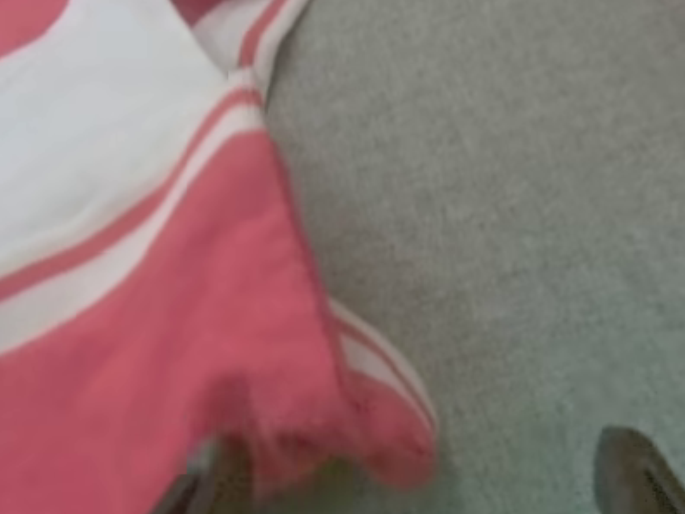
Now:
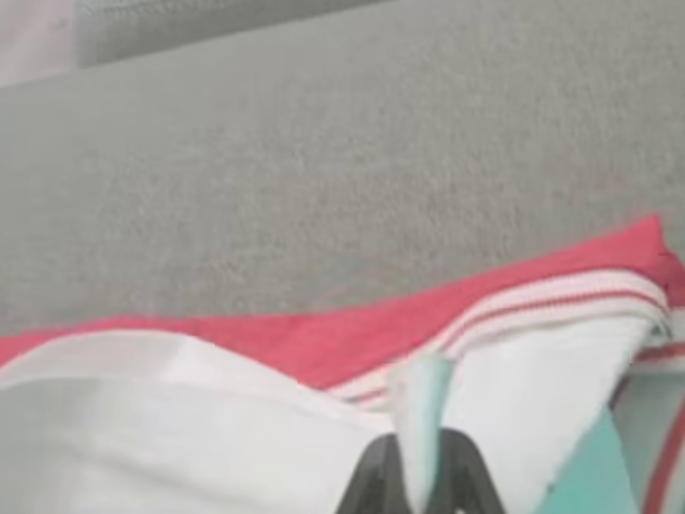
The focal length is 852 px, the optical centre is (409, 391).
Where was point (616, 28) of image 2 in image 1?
out of view
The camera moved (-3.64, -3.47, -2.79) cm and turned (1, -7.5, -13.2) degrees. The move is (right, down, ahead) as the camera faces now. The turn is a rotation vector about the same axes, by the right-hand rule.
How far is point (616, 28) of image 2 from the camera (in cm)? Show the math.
In image 1: out of view, so can't triangulate
Estimated depth: about 29.4 cm
